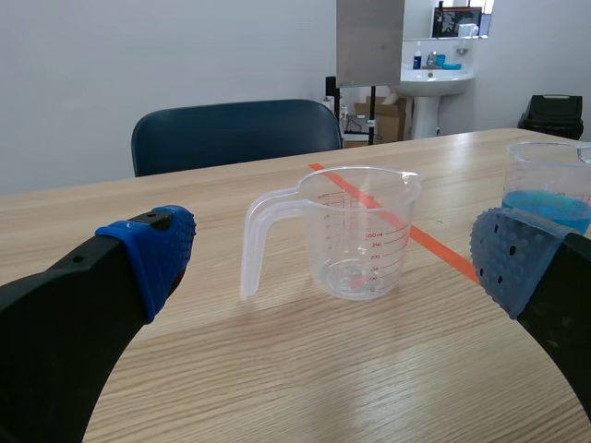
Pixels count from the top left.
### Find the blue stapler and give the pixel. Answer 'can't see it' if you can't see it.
can't see it

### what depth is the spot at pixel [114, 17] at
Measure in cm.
113.5

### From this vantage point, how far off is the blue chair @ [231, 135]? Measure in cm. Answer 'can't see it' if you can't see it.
69.0

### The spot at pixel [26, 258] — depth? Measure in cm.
36.1

